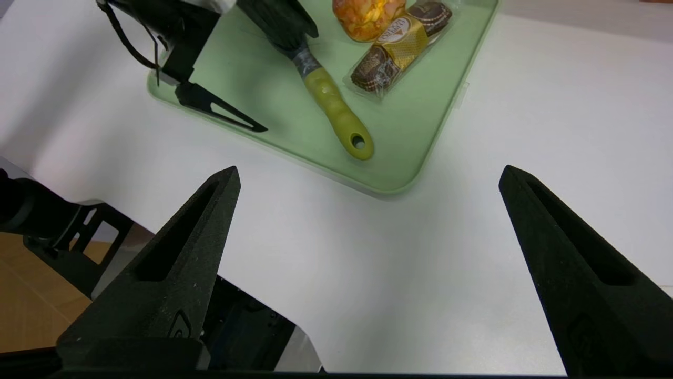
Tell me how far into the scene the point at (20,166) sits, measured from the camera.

Measured from the camera, the point at (20,166) is 48.7 cm away.

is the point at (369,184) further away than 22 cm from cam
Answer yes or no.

yes

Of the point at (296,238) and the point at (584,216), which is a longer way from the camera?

Between the point at (296,238) and the point at (584,216), the object deeper in the scene is the point at (296,238).

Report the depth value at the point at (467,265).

The camera sees the point at (467,265) at a depth of 29.1 cm.

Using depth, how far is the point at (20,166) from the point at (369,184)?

The direct distance between the point at (20,166) and the point at (369,184) works out to 51.3 cm.

